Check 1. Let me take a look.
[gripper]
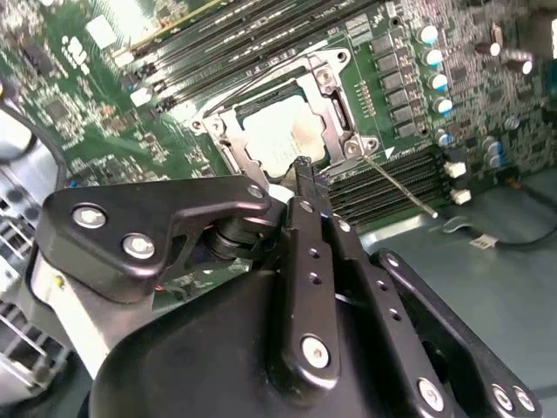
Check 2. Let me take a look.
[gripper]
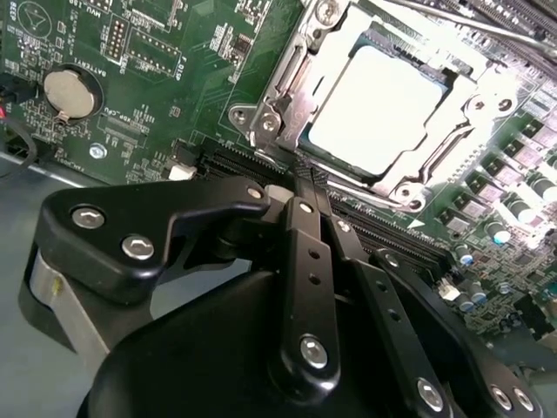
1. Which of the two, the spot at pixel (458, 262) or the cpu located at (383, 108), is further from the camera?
The spot at pixel (458, 262)
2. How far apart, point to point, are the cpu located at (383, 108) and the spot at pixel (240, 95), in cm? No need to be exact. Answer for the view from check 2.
6 cm
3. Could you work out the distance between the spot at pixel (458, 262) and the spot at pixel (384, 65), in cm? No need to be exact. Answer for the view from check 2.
12 cm
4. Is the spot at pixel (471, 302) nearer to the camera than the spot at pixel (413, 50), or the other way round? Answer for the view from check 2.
The spot at pixel (413, 50)
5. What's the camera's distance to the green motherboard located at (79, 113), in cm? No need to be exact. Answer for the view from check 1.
21 cm
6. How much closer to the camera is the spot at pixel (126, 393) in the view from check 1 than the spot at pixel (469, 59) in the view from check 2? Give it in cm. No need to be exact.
8 cm
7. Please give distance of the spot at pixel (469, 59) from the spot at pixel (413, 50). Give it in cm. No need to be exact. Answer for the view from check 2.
2 cm
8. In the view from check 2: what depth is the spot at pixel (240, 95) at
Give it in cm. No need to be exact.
14 cm
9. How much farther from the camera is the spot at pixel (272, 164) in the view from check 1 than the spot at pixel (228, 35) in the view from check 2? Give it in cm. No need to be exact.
9 cm
